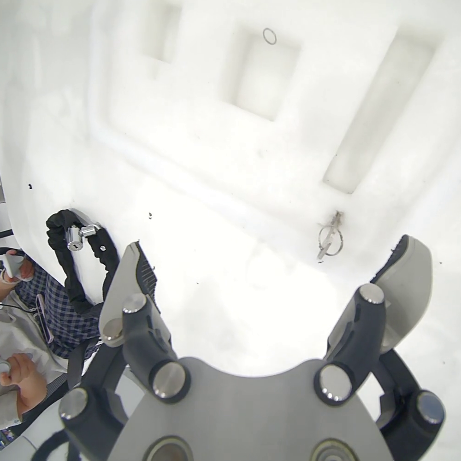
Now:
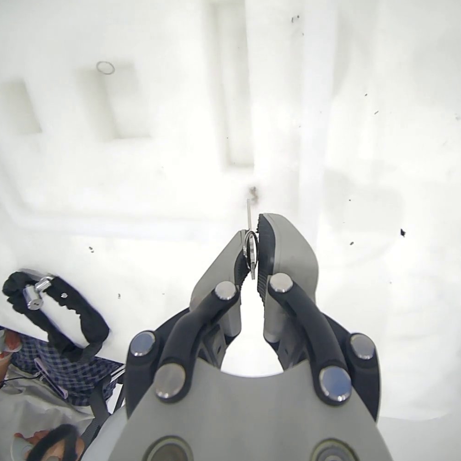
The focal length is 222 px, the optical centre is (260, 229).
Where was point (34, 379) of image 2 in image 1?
[28, 313]
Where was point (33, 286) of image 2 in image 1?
[79, 228]
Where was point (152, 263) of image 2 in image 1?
[201, 249]
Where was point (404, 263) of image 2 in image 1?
out of view
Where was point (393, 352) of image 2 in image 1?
hidden
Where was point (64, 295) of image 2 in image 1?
[102, 248]
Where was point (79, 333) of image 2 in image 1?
[97, 289]
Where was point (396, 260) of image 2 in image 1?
[456, 338]
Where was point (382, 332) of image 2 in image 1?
hidden
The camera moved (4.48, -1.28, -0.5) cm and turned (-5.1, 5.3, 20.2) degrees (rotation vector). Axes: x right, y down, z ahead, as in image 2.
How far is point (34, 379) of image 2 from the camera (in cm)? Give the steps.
Same point in image 1: (28, 313)
Lens distortion: too large to triangulate
Depth ≈ 64.8 cm
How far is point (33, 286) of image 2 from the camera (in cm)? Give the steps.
Same point in image 1: (79, 228)
Lens distortion: too large to triangulate
Depth ≈ 30.6 cm
